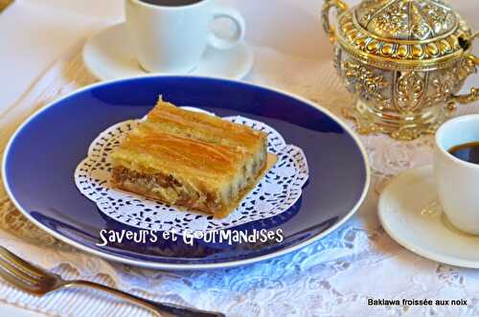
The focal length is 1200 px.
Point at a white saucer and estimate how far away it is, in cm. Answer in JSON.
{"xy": [125, 65], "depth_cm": 81.4}
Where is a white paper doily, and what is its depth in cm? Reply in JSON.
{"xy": [178, 219], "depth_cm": 65.4}
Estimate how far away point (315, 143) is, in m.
0.710
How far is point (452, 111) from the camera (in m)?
0.757
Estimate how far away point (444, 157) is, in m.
0.634
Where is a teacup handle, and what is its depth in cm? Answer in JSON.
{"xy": [238, 28], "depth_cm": 81.6}
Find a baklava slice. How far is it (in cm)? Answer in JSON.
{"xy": [191, 160], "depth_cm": 66.6}
